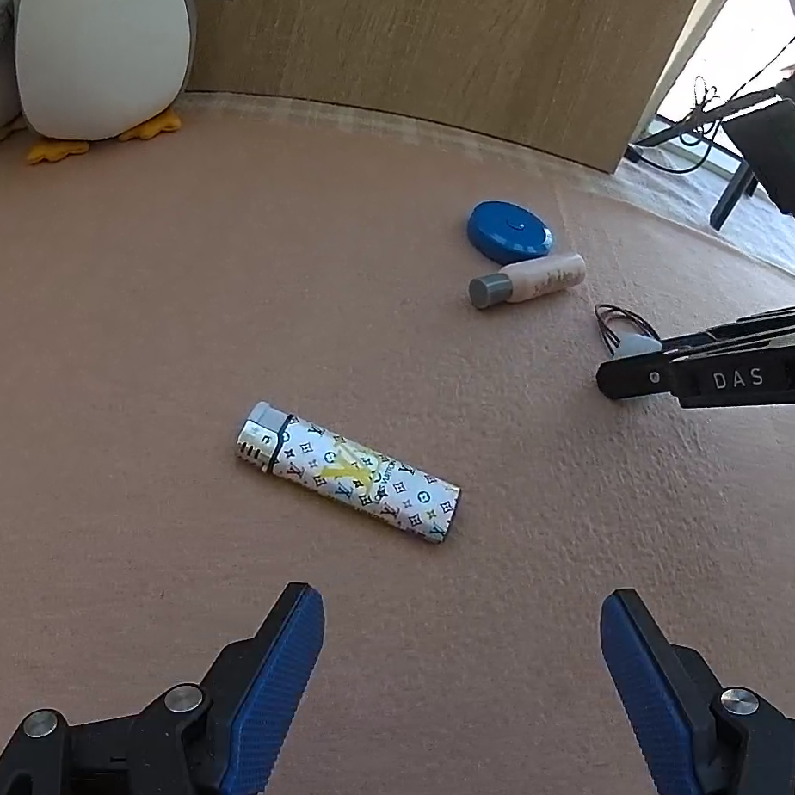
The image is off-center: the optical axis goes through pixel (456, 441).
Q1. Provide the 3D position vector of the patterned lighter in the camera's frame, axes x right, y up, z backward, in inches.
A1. -2.4, 0.1, -7.0

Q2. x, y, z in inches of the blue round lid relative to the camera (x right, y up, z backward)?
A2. 0.9, 4.8, -10.9

